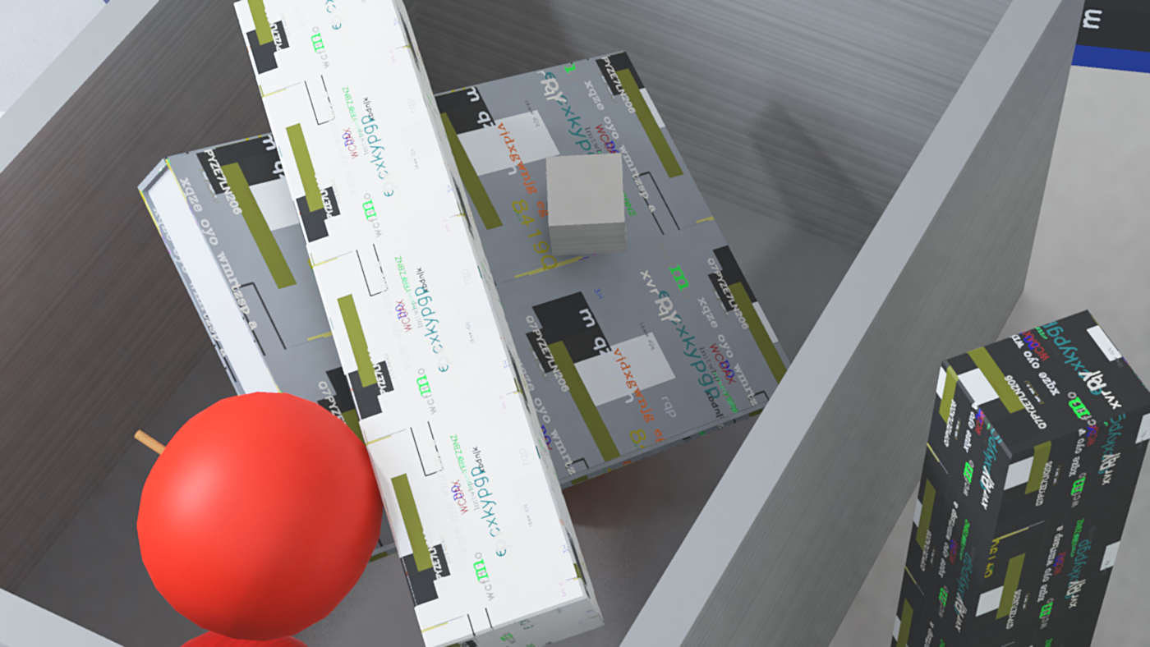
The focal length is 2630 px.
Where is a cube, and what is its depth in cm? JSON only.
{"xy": [586, 204], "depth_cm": 80.6}
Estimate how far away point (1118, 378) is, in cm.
69.1
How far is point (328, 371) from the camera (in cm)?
75.8
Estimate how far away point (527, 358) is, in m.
0.802
